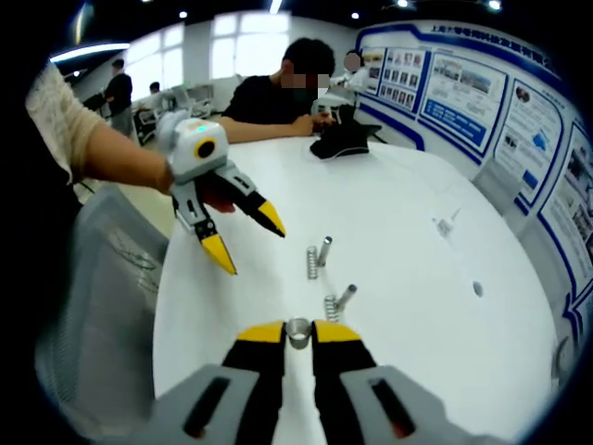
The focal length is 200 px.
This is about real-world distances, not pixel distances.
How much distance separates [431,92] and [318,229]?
2800 millimetres

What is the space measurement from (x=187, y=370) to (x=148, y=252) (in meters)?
0.211

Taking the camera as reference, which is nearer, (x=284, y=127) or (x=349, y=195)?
(x=349, y=195)

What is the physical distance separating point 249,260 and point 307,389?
0.204m

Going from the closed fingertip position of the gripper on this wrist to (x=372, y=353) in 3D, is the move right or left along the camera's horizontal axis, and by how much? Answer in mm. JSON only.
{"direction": "right", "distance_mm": 90}

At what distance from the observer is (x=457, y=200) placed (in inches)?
20.14

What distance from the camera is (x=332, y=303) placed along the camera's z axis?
0.831 feet

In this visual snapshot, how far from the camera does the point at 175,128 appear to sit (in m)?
0.161

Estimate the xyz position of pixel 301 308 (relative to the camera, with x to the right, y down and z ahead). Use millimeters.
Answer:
(2, 106, 246)

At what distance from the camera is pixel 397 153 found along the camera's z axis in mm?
701

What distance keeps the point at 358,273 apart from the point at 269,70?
461.5cm

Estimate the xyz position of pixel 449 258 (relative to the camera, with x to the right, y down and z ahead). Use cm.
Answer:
(32.6, 6.3, 32.8)

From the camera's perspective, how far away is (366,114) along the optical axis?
10.921ft

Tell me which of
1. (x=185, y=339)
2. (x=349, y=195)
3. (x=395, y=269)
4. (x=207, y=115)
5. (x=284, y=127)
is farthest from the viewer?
(x=207, y=115)

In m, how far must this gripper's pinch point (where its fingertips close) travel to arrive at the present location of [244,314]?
0.139

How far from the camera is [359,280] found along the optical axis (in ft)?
0.928

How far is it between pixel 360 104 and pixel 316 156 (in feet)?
13.076

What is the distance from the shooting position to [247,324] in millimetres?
222

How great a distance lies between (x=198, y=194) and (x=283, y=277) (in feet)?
0.536

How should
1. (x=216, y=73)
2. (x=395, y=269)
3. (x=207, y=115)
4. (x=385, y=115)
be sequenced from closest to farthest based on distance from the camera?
(x=395, y=269), (x=207, y=115), (x=385, y=115), (x=216, y=73)

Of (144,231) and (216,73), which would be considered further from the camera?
(216,73)

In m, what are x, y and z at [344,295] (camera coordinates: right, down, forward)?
(0.054, 0.080, 0.222)

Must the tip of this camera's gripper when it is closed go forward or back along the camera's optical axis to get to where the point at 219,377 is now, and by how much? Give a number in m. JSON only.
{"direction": "back", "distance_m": 0.080}

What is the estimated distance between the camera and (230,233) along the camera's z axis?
32.4cm

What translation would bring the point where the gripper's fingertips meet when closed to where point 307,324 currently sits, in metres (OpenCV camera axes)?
(0.001, 0.003, -0.005)

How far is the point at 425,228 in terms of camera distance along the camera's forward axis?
0.385 metres
